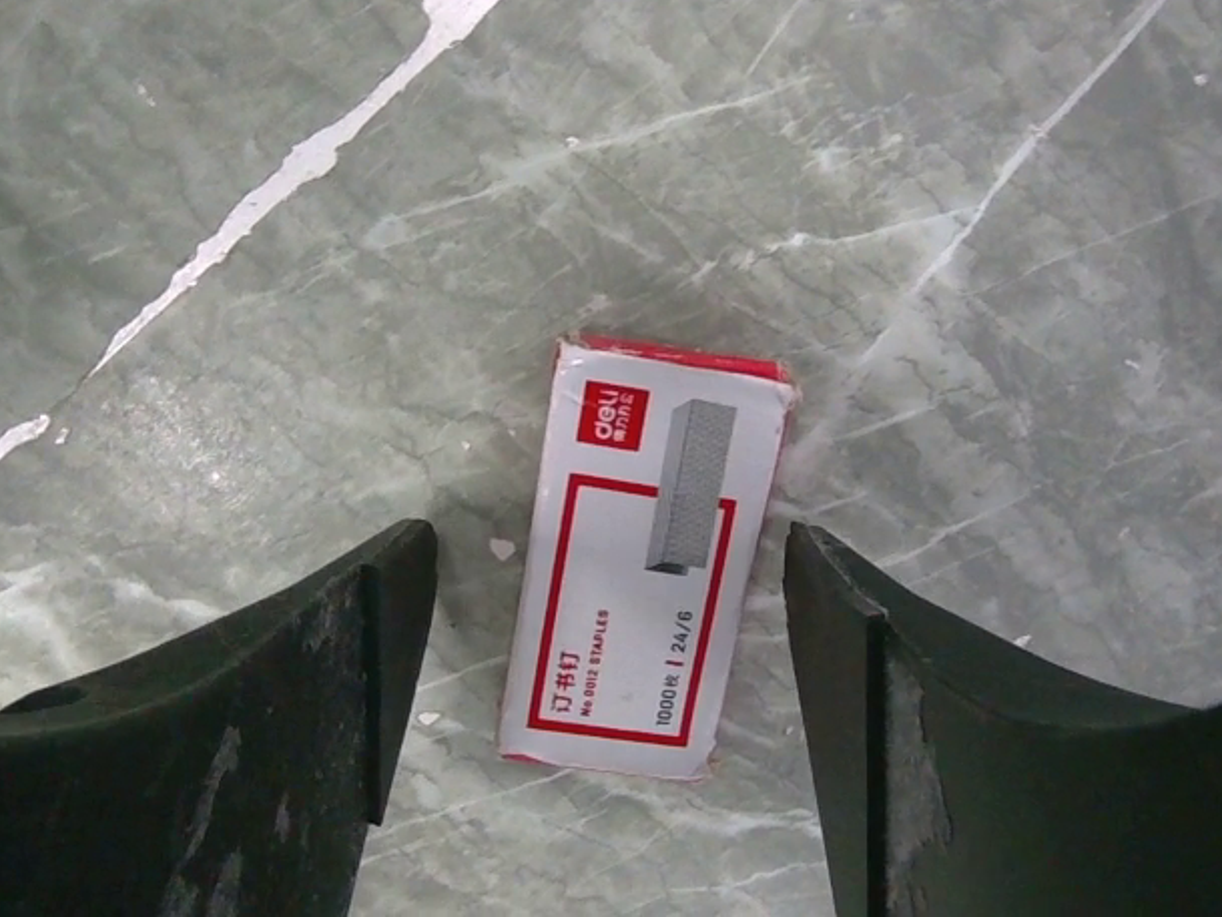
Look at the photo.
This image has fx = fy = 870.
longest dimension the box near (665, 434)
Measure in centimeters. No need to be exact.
8 centimeters.
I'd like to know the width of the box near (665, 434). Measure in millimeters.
38 millimeters.
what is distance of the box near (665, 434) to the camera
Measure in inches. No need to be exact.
6 inches.
